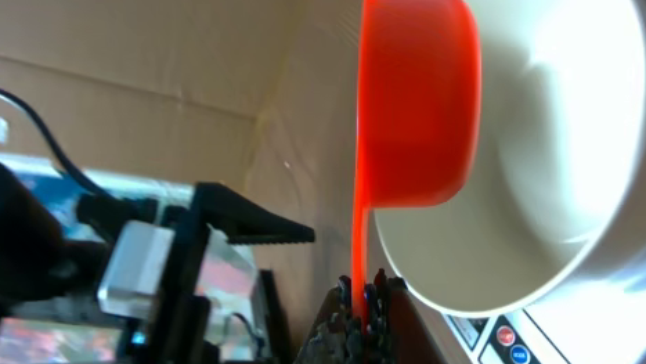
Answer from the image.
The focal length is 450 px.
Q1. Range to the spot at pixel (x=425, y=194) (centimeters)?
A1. 10.0

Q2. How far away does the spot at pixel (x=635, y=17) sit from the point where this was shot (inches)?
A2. 5.0

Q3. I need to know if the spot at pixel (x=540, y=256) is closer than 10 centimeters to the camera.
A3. No

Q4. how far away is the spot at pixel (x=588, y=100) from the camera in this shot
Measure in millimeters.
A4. 209

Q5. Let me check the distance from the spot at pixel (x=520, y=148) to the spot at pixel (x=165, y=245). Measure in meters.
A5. 0.203

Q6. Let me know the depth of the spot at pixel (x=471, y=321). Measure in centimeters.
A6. 29.2

